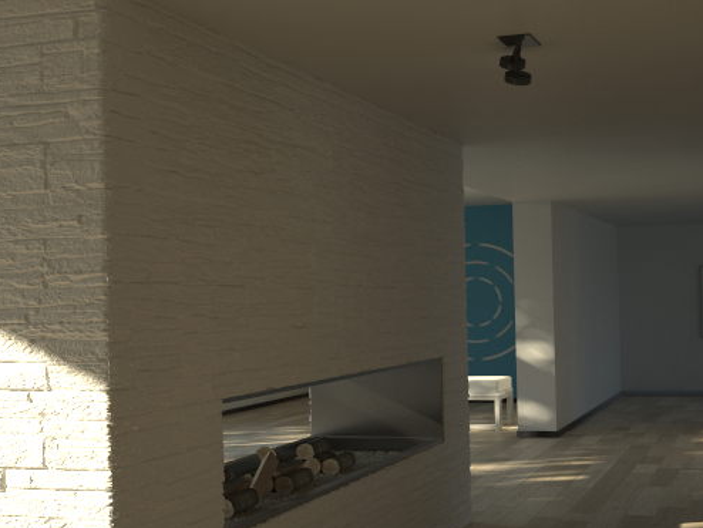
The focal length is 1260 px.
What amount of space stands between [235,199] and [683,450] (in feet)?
21.1

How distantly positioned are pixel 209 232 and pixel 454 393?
2.92m

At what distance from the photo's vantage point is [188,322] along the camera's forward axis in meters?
3.45

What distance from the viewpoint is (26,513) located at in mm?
3093

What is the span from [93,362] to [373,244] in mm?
2184

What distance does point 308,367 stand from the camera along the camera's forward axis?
4.32 m

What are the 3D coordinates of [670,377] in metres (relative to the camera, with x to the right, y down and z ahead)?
(3.64, 1.30, 14.50)

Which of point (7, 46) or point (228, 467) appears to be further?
point (228, 467)

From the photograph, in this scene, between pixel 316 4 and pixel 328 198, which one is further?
pixel 328 198

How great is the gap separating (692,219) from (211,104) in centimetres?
1089

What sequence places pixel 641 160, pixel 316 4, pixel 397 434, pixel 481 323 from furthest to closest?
1. pixel 481 323
2. pixel 641 160
3. pixel 397 434
4. pixel 316 4

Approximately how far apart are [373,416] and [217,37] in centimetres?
290

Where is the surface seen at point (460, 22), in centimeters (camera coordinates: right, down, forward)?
(31, -70, 367)

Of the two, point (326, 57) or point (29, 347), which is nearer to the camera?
point (29, 347)

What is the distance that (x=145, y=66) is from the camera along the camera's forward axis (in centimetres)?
327

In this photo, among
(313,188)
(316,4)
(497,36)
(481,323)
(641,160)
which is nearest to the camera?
(316,4)

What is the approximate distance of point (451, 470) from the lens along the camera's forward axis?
20.3 ft

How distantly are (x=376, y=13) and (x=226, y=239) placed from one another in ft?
2.56

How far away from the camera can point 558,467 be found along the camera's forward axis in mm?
8566

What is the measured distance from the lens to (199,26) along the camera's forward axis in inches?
141

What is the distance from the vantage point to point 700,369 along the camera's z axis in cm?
1440

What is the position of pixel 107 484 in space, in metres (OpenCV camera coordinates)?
(-0.59, 0.53, 3.02)

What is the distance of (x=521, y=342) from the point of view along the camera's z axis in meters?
10.5
